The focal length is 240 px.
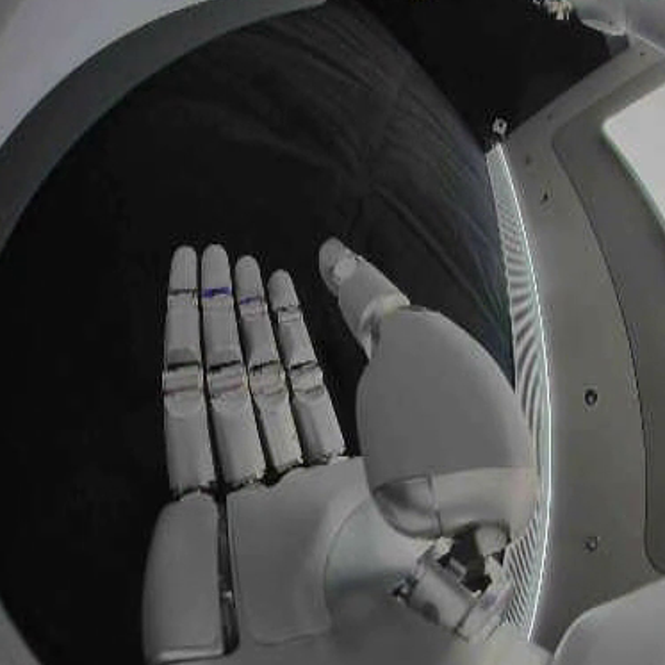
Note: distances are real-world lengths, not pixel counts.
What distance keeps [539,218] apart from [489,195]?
67.0cm

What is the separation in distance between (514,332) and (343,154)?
155.7 cm

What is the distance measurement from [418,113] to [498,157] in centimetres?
174.3

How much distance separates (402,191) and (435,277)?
39.7cm

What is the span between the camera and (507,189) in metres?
2.070

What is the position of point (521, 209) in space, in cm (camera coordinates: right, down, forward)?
(192.6, -100.2, 184.4)

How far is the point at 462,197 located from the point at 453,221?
419 mm

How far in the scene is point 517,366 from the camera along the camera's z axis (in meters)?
1.338

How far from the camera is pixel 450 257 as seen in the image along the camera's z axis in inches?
49.43

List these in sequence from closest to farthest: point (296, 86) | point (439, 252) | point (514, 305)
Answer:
1. point (296, 86)
2. point (439, 252)
3. point (514, 305)

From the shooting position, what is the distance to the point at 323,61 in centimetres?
100.0

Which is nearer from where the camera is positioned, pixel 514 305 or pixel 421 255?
pixel 421 255

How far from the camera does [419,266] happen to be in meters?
1.068

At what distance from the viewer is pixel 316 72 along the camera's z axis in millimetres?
948

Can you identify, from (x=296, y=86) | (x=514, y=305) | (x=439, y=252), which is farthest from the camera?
(x=514, y=305)

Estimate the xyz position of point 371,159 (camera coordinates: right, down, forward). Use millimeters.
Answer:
(185, -673, 1032)

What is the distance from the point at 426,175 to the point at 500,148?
7.214ft

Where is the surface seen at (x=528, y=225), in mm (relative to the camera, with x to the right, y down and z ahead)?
(1876, -815, 1725)

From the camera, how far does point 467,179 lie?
179.2cm

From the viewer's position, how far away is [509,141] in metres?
2.166

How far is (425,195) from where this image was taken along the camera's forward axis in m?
1.249

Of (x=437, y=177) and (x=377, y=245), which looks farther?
(x=437, y=177)

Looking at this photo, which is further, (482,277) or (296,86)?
(482,277)
